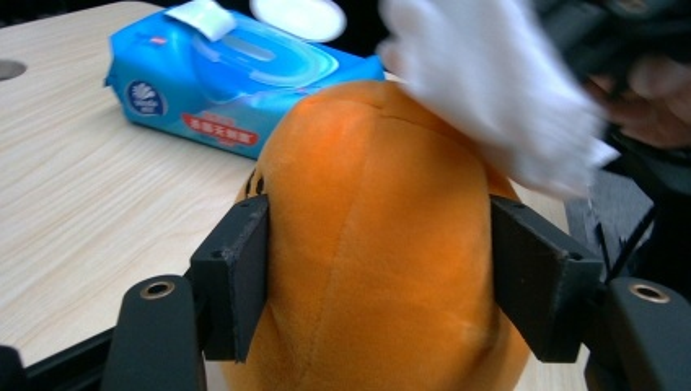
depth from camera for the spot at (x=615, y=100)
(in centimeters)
Its depth is about 13.2 centimeters.
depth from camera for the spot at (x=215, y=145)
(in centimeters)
Its depth is about 27.6 centimeters.
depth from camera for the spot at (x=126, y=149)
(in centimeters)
Its depth is about 26.8 centimeters.
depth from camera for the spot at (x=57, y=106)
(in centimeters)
Its depth is about 29.5 centimeters.
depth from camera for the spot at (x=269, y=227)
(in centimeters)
Its depth is about 8.9 centimeters.
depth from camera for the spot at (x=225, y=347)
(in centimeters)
Its depth is about 6.8 centimeters.
